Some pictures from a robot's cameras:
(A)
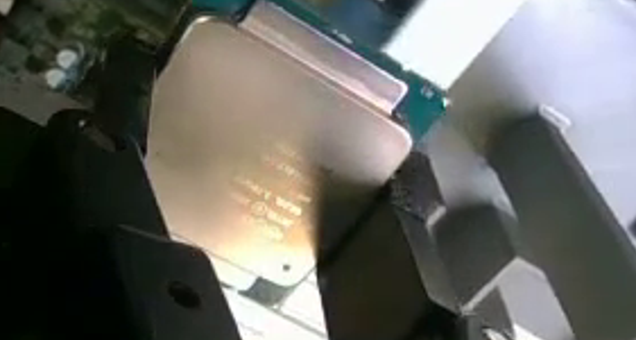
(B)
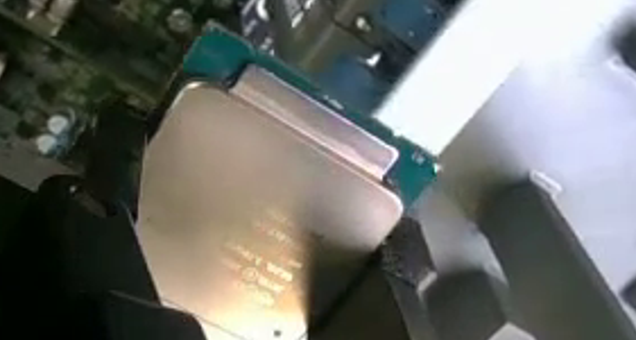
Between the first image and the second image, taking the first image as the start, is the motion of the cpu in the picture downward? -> yes
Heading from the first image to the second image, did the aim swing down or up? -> up
